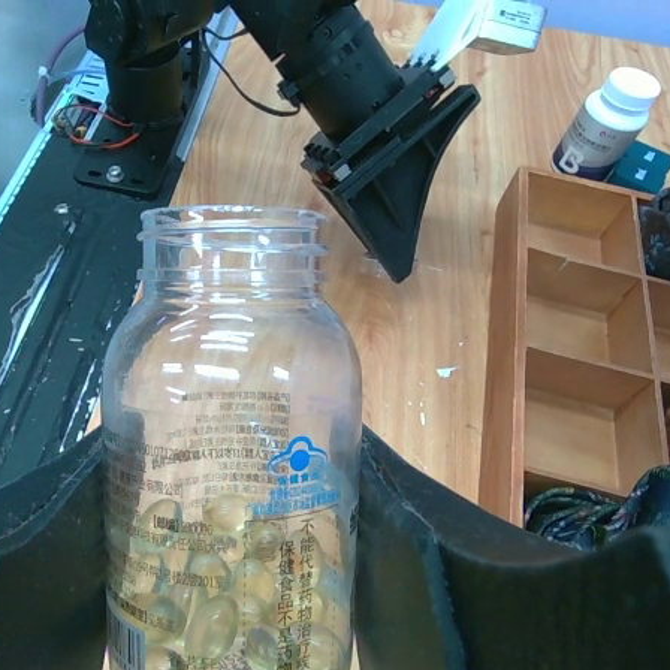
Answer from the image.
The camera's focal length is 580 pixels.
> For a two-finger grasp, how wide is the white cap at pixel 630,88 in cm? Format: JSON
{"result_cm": 3.8}
